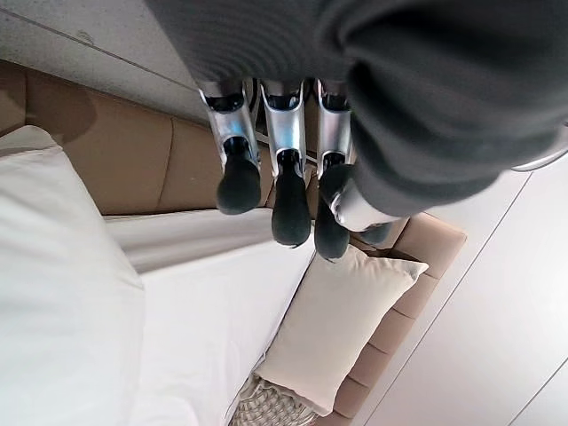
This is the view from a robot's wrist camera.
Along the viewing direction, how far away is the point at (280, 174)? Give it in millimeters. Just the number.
148

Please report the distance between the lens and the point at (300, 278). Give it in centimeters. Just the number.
92.8

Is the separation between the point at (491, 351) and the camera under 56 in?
yes

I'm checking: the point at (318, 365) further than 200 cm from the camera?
no

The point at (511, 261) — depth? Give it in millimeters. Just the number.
975

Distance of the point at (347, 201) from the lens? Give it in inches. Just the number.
3.8

